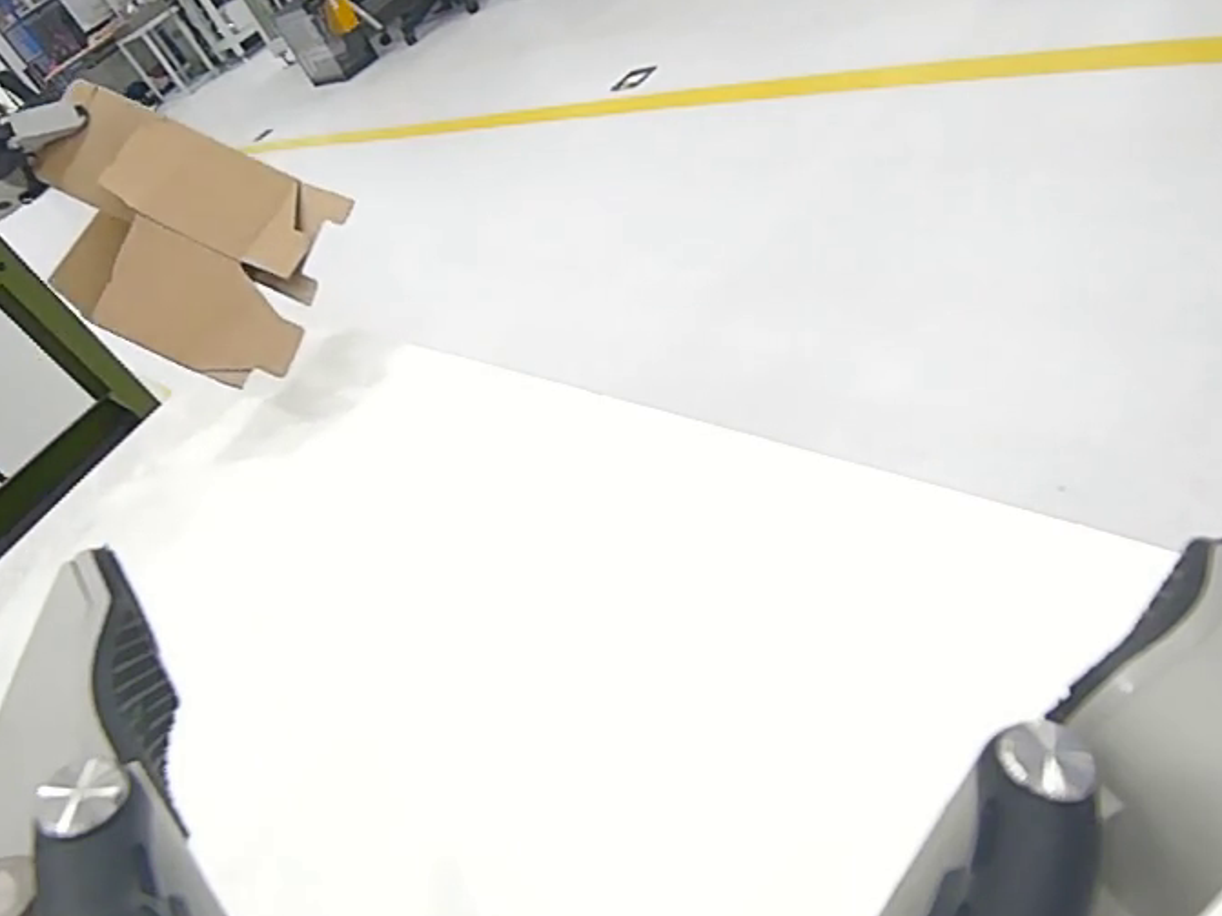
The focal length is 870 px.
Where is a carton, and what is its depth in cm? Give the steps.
Position in the image: (190, 237)
Endpoints: (128, 339), (217, 143)
Size in pixels = sqrt((217 - 128)^2 + (339 - 143)^2) = 215 px
Physical size ≈ 15.4 cm
Depth = focal length * physical size / size in pixels = 870 * 15.4 / 215 = 62.3 cm
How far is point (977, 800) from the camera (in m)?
0.075
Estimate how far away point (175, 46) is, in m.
5.541
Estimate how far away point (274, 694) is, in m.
0.459
